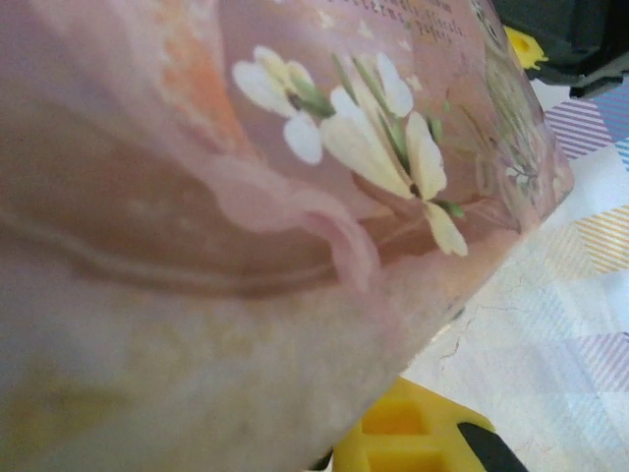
1. Can you tell how far the tin @ <295, 197> is from the camera?
(A) 55 millimetres
(B) 78 millimetres
(C) 27 millimetres
(D) 39 millimetres
A
2. Where does the tin @ <295, 197> lie vertically with respect to the gripper's line of approach, according to the wrist camera?
(A) 53 millimetres up
(B) 53 millimetres down
A
3. what's the side-to-side gap from the fingers to the tin @ <295, 197>
3 millimetres to the left
